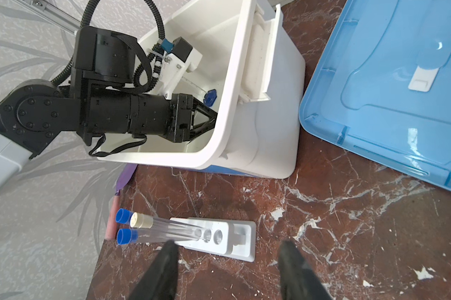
Q1. Of the two sideways gaps around the blue lid at pixel 441,79, is the gap to the left border the larger one?
A1. yes

Q2. Scanning this image right to left, as in Arabic, would you reach the blue lid at pixel 441,79 after or before the centre?
A2. before

